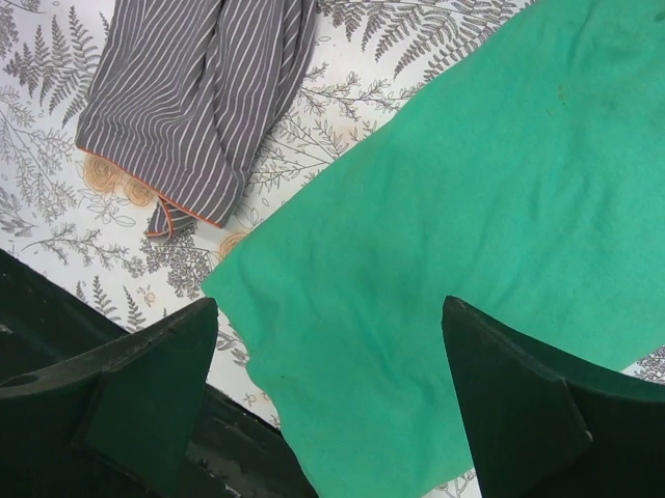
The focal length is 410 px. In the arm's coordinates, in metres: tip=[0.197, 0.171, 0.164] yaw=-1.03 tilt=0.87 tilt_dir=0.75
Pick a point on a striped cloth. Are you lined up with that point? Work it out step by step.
Striped cloth: at (197, 77)
Going straight down, the gripper lands at: (377, 276)
Offset right in the image ~ -0.131 m
Offset up in the image ~ 0.142 m
Image right, in the arm's axes = (cos(yaw), sin(yaw)) = (cos(-1.03), sin(-1.03)) = (0.515, -0.857)
Image up, in the arm's axes = (-sin(yaw), cos(yaw)) = (0.857, 0.515)
Move = offset right * image right + offset up * image up = -0.131 * (0.515, -0.857) + 0.142 * (0.857, 0.515) = (0.054, 0.185) m
Goal = tip + move = (0.197, 0.171) + (0.054, 0.185) = (0.251, 0.356) m
Distance to move = sqrt(0.054**2 + 0.185**2) = 0.193 m
Lined up (within 0.02 m)? 0.193 >= 0.02, so no
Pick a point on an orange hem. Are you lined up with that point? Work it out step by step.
Orange hem: at (86, 150)
Going straight down, the gripper lands at: (377, 276)
Offset right in the image ~ -0.228 m
Offset up in the image ~ 0.094 m
Image right, in the arm's axes = (cos(yaw), sin(yaw)) = (cos(-1.03), sin(-1.03)) = (0.515, -0.857)
Image up, in the arm's axes = (-sin(yaw), cos(yaw)) = (0.857, 0.515)
Move = offset right * image right + offset up * image up = -0.228 * (0.515, -0.857) + 0.094 * (0.857, 0.515) = (-0.037, 0.244) m
Goal = tip + move = (0.197, 0.171) + (-0.037, 0.244) = (0.160, 0.415) m
Distance to move = sqrt((-0.037)**2 + 0.244**2) = 0.247 m
Lined up (within 0.02 m)? 0.247 >= 0.02, so no
